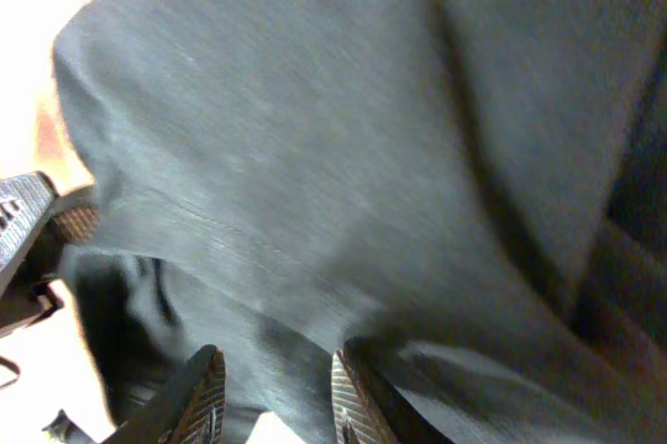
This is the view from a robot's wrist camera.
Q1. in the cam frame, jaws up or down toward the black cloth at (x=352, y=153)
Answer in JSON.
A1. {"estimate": "up"}

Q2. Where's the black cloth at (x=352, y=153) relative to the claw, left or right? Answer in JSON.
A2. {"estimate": "right"}

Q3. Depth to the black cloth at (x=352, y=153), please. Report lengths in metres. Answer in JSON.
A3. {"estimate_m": 0.111}

